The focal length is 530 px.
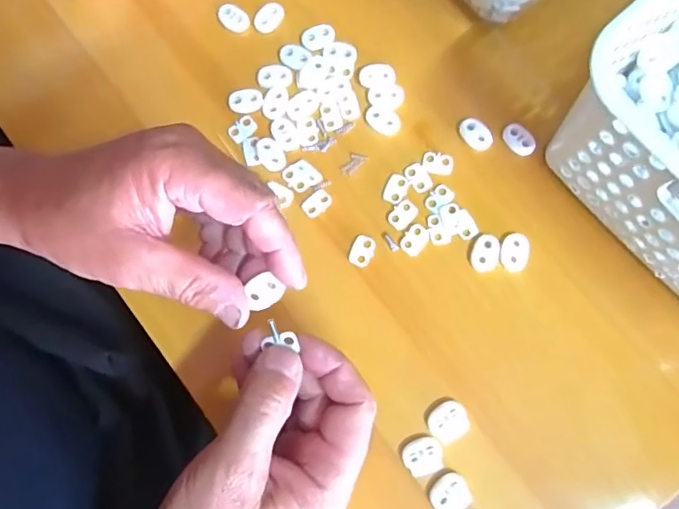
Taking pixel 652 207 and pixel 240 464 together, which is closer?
pixel 240 464

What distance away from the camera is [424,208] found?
33.5cm

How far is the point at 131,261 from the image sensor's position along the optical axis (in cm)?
23.2

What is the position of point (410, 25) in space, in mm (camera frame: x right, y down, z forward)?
(48, -155, 360)

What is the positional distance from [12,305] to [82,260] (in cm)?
18.6

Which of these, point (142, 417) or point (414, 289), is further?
point (142, 417)

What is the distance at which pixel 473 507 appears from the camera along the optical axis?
0.986 ft

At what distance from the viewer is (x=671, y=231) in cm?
26.7

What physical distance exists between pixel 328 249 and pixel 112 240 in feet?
0.455

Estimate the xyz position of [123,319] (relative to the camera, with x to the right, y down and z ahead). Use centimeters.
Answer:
(-15.7, 4.7, 38.7)

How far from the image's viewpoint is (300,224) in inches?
13.27

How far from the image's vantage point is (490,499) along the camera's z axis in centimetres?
30.3

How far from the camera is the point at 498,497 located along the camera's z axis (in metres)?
0.304

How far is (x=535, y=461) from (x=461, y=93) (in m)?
0.232

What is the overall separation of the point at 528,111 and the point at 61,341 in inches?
13.92

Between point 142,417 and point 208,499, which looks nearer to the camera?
point 208,499

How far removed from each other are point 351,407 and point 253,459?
0.050 metres

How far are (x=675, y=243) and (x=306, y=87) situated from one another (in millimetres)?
230

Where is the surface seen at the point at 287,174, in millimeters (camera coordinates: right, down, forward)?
(-33, -51, 341)

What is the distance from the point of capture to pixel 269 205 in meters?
0.237

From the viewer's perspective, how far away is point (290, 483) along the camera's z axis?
238 millimetres

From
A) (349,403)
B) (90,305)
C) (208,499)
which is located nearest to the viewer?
(208,499)

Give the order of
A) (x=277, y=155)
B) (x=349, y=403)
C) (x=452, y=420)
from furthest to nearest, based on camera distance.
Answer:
(x=277, y=155), (x=452, y=420), (x=349, y=403)
